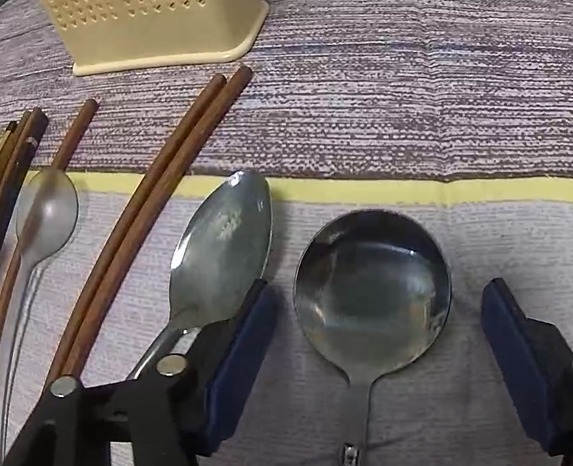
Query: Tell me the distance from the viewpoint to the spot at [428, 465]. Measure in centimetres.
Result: 9.5 centimetres
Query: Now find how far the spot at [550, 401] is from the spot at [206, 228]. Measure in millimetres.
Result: 108 millimetres
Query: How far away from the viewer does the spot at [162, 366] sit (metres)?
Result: 0.082 metres
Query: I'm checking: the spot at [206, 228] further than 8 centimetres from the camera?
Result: yes
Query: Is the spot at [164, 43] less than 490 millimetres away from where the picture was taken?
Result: yes
